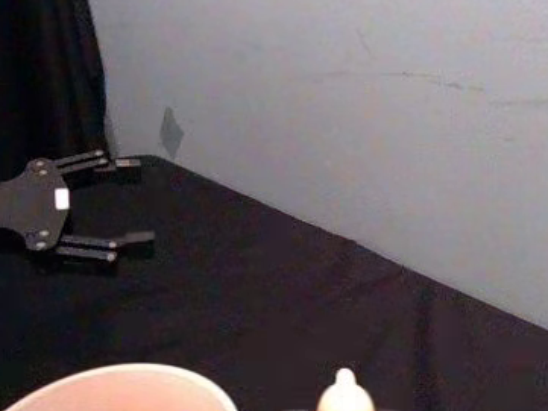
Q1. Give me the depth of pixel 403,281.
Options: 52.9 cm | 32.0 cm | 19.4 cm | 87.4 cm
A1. 52.9 cm

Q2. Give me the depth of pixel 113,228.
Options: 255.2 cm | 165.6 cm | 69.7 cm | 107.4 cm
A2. 69.7 cm

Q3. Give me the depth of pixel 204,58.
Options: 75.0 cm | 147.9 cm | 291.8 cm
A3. 75.0 cm

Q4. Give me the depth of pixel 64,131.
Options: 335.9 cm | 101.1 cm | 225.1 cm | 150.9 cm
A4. 101.1 cm

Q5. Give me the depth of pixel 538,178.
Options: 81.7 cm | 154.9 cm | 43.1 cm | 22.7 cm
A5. 43.1 cm

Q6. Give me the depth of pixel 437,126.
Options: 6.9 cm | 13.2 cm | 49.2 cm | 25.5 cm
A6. 49.2 cm

